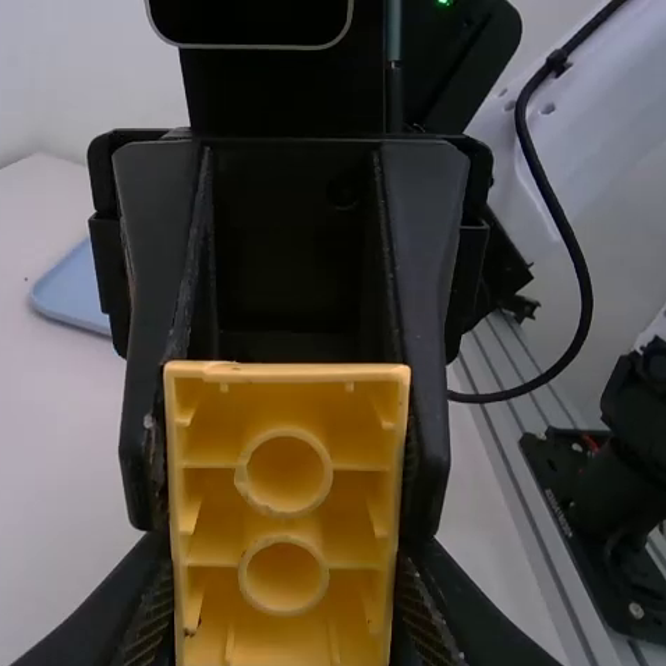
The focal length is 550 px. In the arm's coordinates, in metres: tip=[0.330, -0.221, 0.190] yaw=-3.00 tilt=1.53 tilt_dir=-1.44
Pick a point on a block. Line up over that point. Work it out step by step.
Block: at (287, 517)
Going straight down, the gripper lands at: (283, 537)
Offset right in the picture ≈ -0.005 m
Offset up in the picture ≈ -0.012 m (measured in the arm's xy plane; from this camera angle, the point appears above the landing spot)
Picture right, in the arm's axes = (cos(yaw), sin(yaw)) = (cos(-3.00), sin(-3.00)) = (-0.990, -0.141)
Picture up, in the arm's axes = (-sin(yaw), cos(yaw)) = (0.141, -0.990)
Move = offset right × picture right + offset up × picture up = -0.005 × (-0.990, -0.141) + (-0.012) × (0.141, -0.990) = (0.003, 0.013) m
New position = tip + move = (0.330, -0.221) + (0.003, 0.013) = (0.333, -0.208) m
Length of the move = √(0.003² + 0.013²) = 0.013 m
Already lined up (within 0.02 m)? 0.013 < 0.02, so yes
